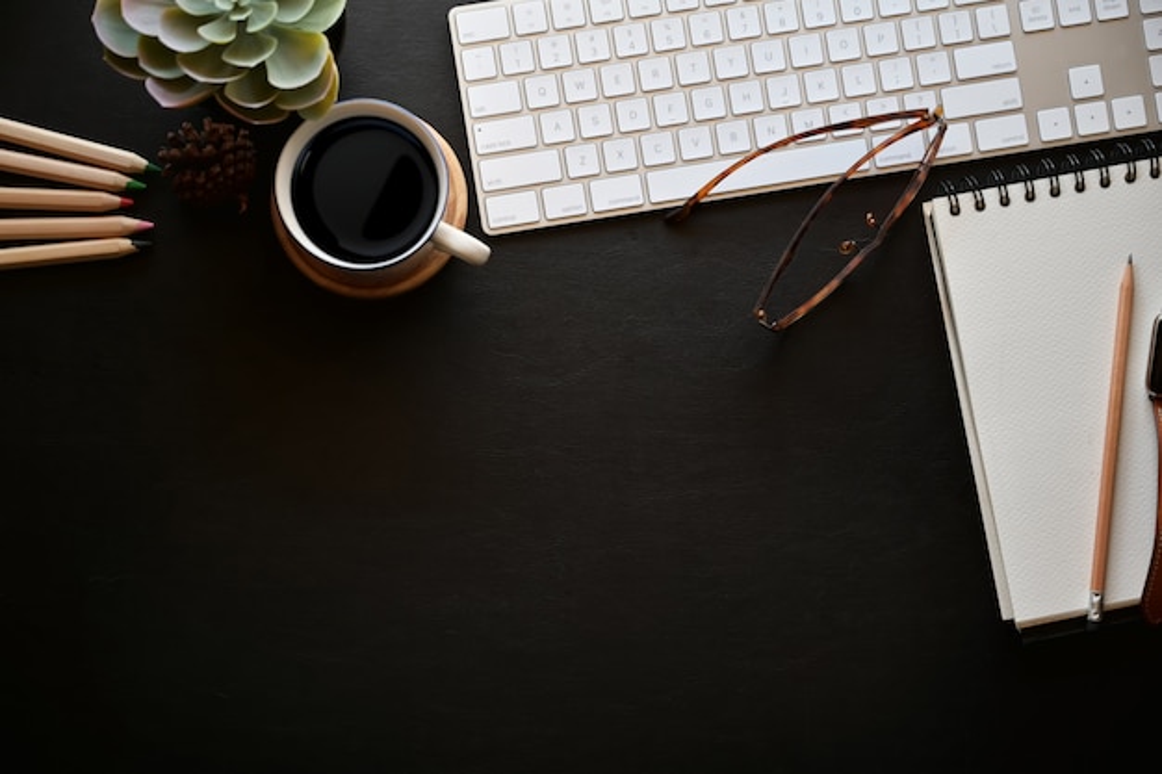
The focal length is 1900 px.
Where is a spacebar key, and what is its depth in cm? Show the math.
Position in the image: (758, 169)
Opposite edges: (648, 188), (865, 151)
Size in pixels = sqrt((865 - 648)**2 + (188 - 151)**2) = 220 px
Real size ~ 11.0 cm
Distance from the camera = focal length * real size / size in pixels = 1900 * 11.0 / 220 = 95.0 cm
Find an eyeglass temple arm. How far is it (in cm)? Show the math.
Position in the image: (799, 138)
Opposite edges: (665, 216), (940, 108)
Size in pixels = sqrt((940 - 665)**2 + (216 - 108)**2) = 295 px
Real size ~ 14.3 cm
Distance from the camera = focal length * real size / size in pixels = 1900 * 14.3 / 295 = 92.1 cm
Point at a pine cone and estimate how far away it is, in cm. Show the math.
Position in the image: (210, 164)
Opposite edges: (162, 147), (253, 177)
Size in pixels = sqrt((253 - 162)**2 + (177 - 147)**2) = 96 px
Real size ~ 4.7 cm
Distance from the camera = focal length * real size / size in pixels = 1900 * 4.7 / 96 = 93.0 cm
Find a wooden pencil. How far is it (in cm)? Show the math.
Position in the image: (1109, 450)
Opposite edges: (1094, 620), (1131, 257)
Size in pixels = sqrt((1131 - 1094)**2 + (620 - 257)**2) = 365 px
Real size ~ 17.9 cm
Distance from the camera = focal length * real size / size in pixels = 1900 * 17.9 / 365 = 93.2 cm
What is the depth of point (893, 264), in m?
0.96
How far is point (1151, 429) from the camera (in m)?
0.94
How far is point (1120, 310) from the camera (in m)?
0.94
